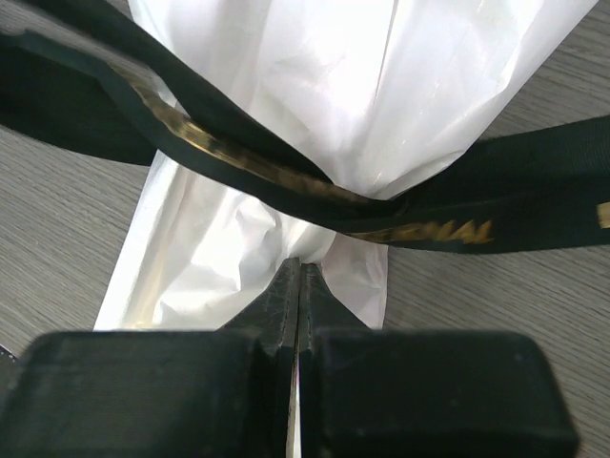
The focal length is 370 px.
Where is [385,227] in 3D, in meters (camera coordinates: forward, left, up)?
(0.142, -0.030, 0.000)

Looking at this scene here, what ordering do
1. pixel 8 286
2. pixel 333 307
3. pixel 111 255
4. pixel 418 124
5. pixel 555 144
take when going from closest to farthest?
pixel 333 307, pixel 418 124, pixel 555 144, pixel 111 255, pixel 8 286

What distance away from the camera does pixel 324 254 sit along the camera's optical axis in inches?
5.66

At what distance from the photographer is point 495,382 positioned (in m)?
0.032

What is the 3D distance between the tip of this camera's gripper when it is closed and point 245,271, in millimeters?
23

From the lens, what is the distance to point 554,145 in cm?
14.5

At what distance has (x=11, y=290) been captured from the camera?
0.237 metres

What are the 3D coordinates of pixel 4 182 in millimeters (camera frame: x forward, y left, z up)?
(227, 186, 28)

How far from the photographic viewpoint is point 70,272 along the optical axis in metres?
0.222

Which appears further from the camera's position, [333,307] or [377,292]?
[377,292]

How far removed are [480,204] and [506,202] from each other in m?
0.010

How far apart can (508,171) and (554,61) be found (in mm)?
45

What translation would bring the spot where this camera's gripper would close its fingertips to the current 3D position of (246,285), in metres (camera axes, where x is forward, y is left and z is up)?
(0.007, 0.022, -0.006)

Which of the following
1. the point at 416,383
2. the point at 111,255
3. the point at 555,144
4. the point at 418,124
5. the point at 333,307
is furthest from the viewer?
the point at 111,255

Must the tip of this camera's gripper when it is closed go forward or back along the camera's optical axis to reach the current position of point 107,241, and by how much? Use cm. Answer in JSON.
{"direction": "forward", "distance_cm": 6.3}

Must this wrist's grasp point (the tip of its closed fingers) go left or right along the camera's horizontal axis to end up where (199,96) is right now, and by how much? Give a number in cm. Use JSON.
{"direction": "left", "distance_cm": 3.2}

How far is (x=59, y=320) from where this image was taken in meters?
0.229

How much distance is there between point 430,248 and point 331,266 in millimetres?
46

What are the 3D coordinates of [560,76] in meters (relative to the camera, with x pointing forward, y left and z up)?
(0.143, -0.099, 0.059)

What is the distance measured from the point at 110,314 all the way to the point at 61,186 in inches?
3.15

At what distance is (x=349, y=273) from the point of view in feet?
0.496

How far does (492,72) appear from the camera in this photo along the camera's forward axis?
0.109 m

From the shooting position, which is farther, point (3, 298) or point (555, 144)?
point (3, 298)

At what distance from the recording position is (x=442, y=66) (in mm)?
114

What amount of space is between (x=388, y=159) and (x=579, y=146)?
7.9 cm

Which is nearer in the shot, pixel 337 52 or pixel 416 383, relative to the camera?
pixel 416 383
